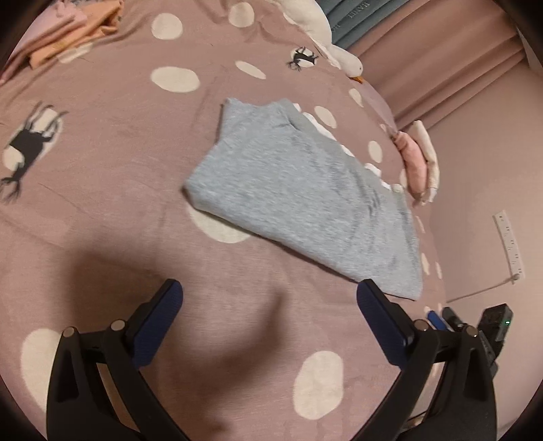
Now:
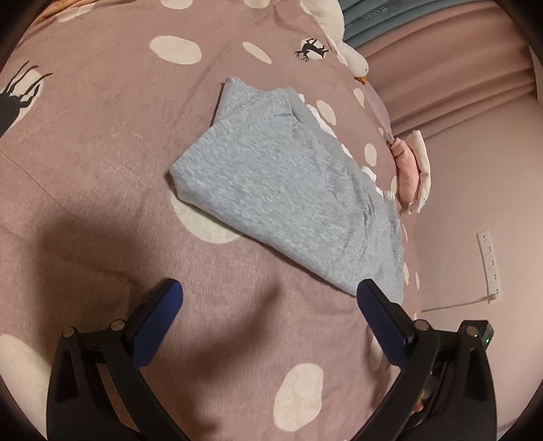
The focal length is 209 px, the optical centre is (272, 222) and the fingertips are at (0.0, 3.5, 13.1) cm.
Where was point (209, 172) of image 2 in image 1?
[218, 183]
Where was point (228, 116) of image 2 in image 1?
[229, 133]
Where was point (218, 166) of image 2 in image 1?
[225, 177]
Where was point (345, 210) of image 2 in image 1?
[349, 205]
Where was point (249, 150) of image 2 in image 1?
[251, 161]
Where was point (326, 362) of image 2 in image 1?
[345, 350]
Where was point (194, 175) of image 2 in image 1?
[205, 187]
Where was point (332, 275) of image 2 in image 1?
[341, 265]
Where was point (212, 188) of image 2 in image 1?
[221, 196]
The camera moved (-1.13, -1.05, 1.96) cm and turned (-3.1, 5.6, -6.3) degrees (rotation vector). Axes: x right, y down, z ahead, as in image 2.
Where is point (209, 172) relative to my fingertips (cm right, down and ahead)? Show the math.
Match in image 1: (218, 183)
Lens distortion: small
With the camera's turn undone = (218, 183) rotated by (3.1, -5.6, 6.3) degrees = (200, 163)
Parallax in x = 200 - 209 = -9 px, too small to triangulate
Depth ≈ 12.5 cm
Right of the camera ≈ -4.0 cm
Down from the camera ≈ -3.1 cm
Offset = (right, down, depth) - fingertips = (-4.0, -3.1, 12.5) - (0.0, 3.5, 13.1) = (-4.0, -6.6, -0.6) cm
Between the fingers? no
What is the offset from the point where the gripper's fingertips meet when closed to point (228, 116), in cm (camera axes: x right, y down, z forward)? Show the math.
Match in image 1: (229, 133)
Lens distortion: too large to triangulate
Depth ≈ 15.5 cm
Right of the camera ≈ -3.6 cm
Down from the camera ≈ -8.8 cm
Offset = (right, down, depth) - fingertips = (-3.6, -8.8, 15.5) - (0.0, 3.5, 13.1) = (-3.6, -12.3, 2.4) cm
Between the fingers? no
